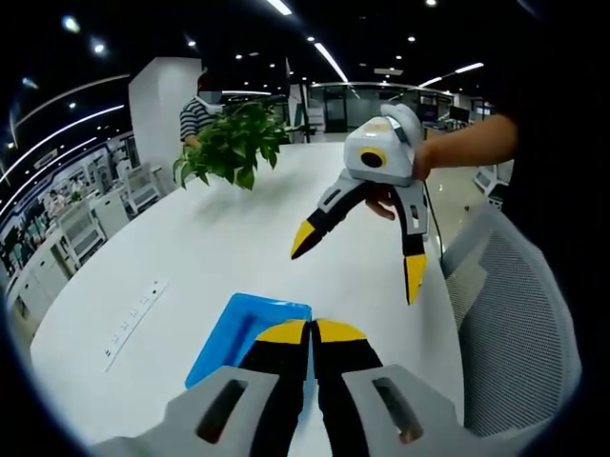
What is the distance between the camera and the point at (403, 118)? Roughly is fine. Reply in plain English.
Along the camera's viewing axis, the point at (403, 118) is 16 centimetres out.
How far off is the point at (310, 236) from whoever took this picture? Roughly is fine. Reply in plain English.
The point at (310, 236) is at a depth of 24 centimetres.
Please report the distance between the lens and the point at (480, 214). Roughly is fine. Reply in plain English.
In this image, the depth of the point at (480, 214) is roughly 28 centimetres.
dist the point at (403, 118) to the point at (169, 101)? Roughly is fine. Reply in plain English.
A string stretched from the point at (403, 118) to the point at (169, 101) would measure 345 centimetres.
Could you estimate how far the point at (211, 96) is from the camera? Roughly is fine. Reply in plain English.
Relative to the camera, the point at (211, 96) sits at a depth of 109 centimetres.
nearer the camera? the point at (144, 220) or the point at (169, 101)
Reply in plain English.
Of the point at (144, 220) and the point at (169, 101), the camera is closer to the point at (144, 220).
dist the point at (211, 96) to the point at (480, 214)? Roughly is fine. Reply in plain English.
The point at (480, 214) lies at a distance from the point at (211, 96) of about 161 centimetres.
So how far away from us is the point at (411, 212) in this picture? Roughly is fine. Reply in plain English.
The point at (411, 212) appears at a camera distance of 19 centimetres.
